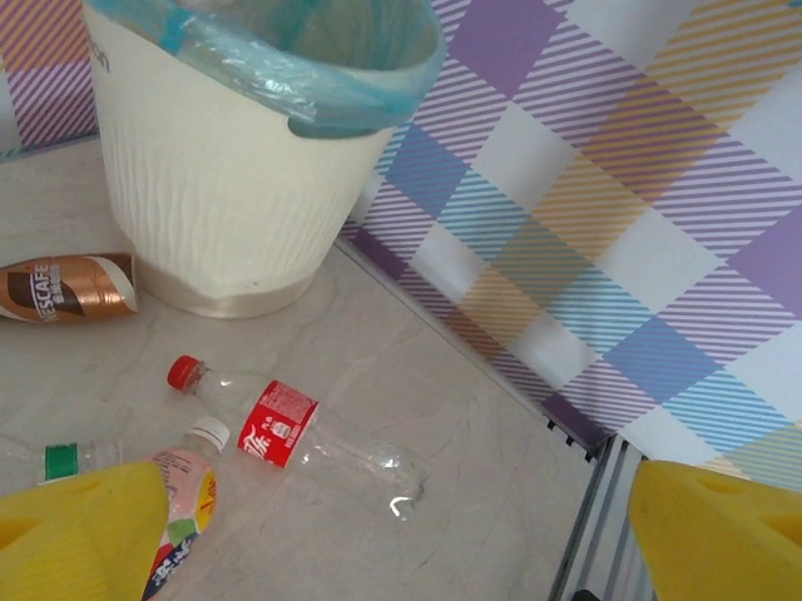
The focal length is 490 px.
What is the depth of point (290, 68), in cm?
28.1
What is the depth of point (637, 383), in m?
0.585
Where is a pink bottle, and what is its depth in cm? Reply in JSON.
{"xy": [182, 496], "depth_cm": 33.5}
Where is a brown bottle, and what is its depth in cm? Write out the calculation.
Position in the image: (63, 286)
Edges: (67, 256), (69, 322)
Size in pixels = √((69 − 67)² + (322 − 256)²) = 66 px
Physical size ≈ 5.6 cm
Distance from the camera = focal length × physical size ÷ size in pixels = 490 × 5.6 ÷ 66 = 41.6 cm
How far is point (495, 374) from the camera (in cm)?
62.4
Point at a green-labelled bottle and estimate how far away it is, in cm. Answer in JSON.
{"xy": [63, 460], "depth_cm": 33.7}
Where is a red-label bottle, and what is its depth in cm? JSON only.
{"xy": [282, 426], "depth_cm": 40.3}
